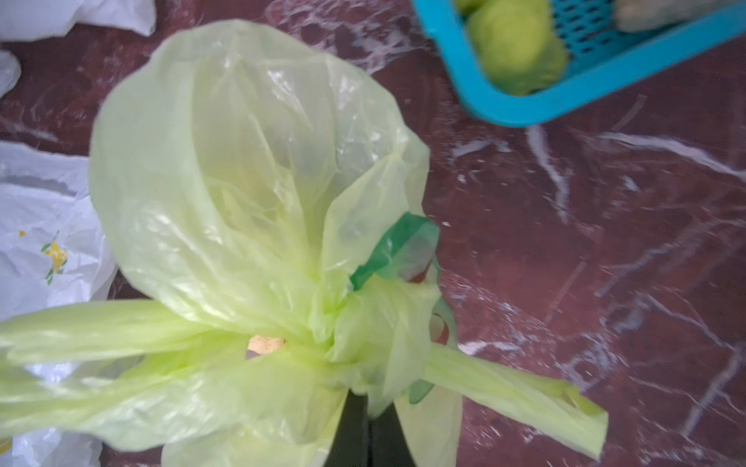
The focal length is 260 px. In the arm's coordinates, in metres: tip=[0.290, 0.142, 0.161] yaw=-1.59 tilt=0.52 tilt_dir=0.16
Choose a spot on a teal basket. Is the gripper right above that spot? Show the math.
Teal basket: pixel (656, 49)
Where the gripper would land: (384, 296)
Gap right in the picture ≈ 0.134 m
Gap up in the picture ≈ 0.135 m
Picture right, in the arm's axes = (cos(yaw), sin(yaw)) = (cos(-1.59), sin(-1.59)) = (-0.019, -1.000)
Picture up, in the arm's axes = (-sin(yaw), cos(yaw)) = (1.000, -0.019)
Move = gap right * picture right + gap up * picture up = 0.134 * (-0.019, -1.000) + 0.135 * (1.000, -0.019) = (0.132, -0.137) m
New position = tip + move = (0.290, 0.142) + (0.132, -0.137) = (0.422, 0.005) m
Distance to move = sqrt(0.132^2 + (-0.137)^2) = 0.190 m
Lined up (within 0.02 m)? 0.190 >= 0.02, so no
